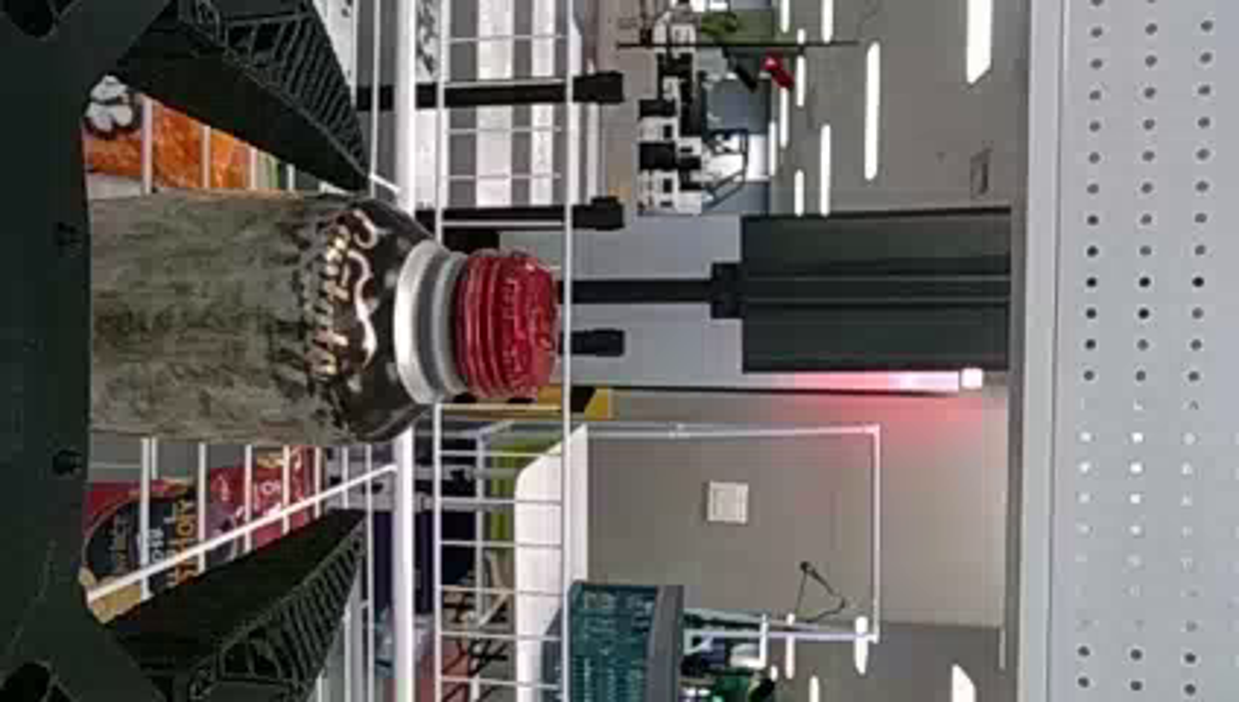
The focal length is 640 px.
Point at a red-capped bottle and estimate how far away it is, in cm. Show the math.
Position in the image: (504, 323)
Edge pixels: (324, 197), (324, 443)
Size in pixels = 443 - 197 = 246 px
Actual size ≈ 5.8 cm
Depth = focal length · actual size / size in pixels = 640 · 5.8 / 246 = 15.1 cm
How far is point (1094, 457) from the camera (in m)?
0.325
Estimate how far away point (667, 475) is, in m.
2.042
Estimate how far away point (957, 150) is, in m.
4.006
